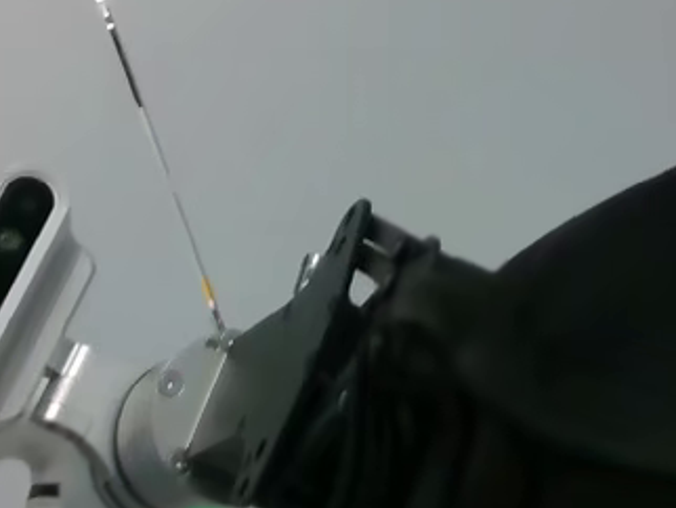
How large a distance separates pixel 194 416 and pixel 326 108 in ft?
1.686

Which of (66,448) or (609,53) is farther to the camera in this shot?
(609,53)

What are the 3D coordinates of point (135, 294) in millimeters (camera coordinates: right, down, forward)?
(-131, 27, 841)

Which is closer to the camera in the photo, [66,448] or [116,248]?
[66,448]

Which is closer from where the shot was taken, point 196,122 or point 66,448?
point 66,448

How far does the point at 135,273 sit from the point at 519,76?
0.297 meters

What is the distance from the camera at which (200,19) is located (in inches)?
33.19

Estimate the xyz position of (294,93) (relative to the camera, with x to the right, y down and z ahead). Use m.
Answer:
(-0.028, -0.107, 0.857)

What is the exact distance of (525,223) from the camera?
0.895m

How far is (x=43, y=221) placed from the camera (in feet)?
1.343

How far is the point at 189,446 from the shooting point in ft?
1.206

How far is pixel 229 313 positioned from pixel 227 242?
1.87 inches

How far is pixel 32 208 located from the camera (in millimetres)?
409

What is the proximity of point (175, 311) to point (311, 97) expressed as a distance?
6.64 inches

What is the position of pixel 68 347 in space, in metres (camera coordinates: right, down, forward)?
(-0.086, 0.030, 0.419)

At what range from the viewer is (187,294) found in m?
0.848

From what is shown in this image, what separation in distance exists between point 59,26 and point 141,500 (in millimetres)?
484

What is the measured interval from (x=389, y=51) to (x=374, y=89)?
0.091ft

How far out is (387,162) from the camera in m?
0.872

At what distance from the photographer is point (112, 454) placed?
1.353 ft

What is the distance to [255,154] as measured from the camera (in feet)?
2.800
